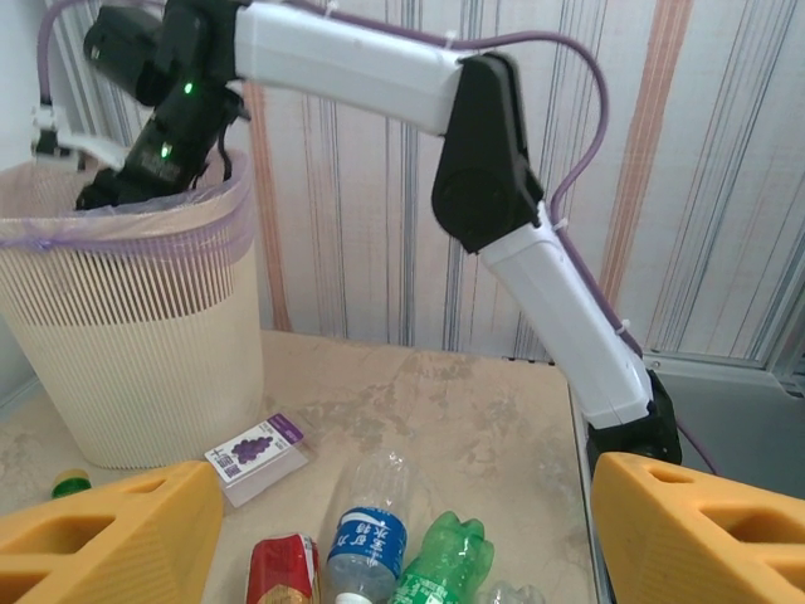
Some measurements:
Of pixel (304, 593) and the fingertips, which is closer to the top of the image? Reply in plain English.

The fingertips are nearer the top of the image than pixel (304, 593).

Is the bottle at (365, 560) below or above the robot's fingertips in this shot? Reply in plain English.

In the shot, the bottle at (365, 560) is below the robot's fingertips.

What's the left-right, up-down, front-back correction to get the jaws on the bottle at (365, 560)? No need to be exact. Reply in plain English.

3 cm left, 29 cm down and 19 cm forward.

